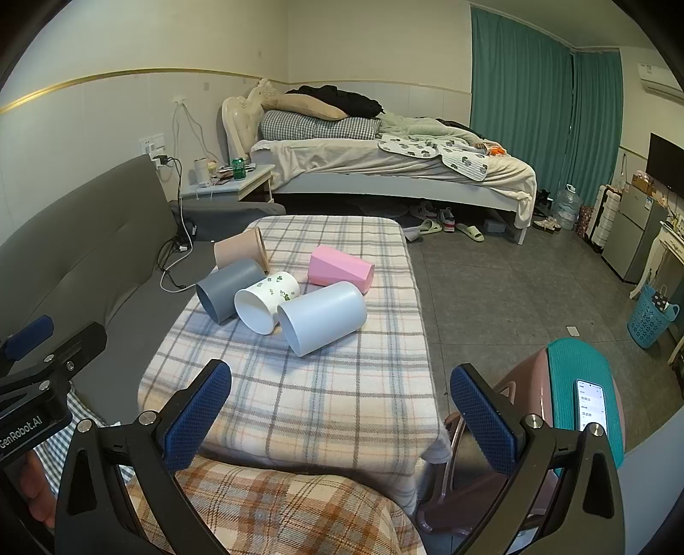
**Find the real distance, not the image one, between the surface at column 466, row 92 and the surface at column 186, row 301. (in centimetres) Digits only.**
337

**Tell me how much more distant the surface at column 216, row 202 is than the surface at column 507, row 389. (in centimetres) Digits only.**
61

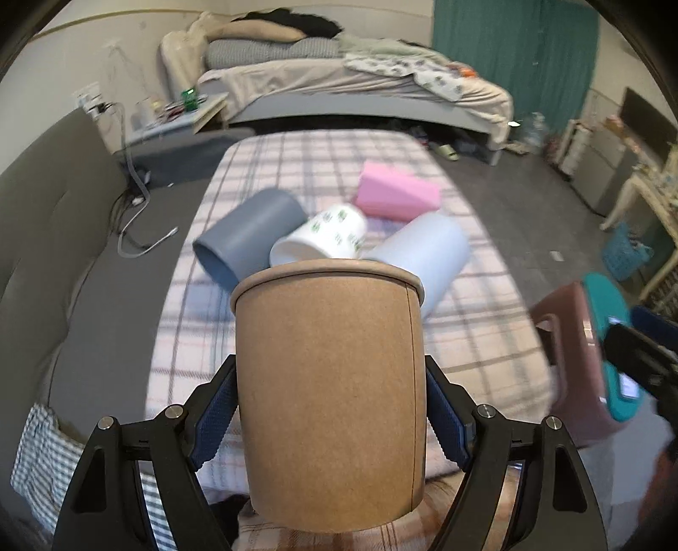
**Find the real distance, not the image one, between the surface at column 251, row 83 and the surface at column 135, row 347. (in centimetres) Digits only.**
144

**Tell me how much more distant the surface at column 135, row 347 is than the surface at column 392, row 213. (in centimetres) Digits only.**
12

